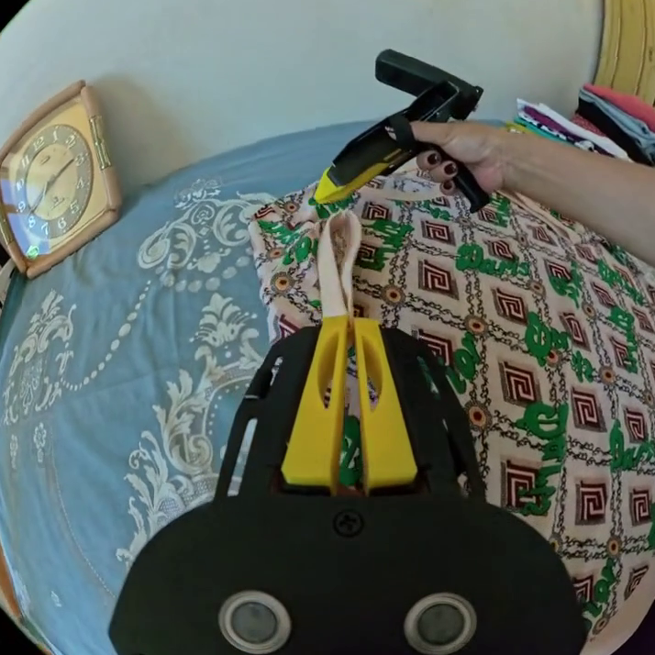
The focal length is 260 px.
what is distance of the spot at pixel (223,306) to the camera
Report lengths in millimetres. 329 millimetres
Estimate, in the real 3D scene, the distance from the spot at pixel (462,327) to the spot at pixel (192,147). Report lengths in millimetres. 847 millimetres
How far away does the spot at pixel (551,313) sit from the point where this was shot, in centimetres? 26.3 centimetres
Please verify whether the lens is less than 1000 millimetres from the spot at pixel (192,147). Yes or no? Yes
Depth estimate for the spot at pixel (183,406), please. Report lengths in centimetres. 25.9 centimetres
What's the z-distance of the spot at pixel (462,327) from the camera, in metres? 0.272 metres
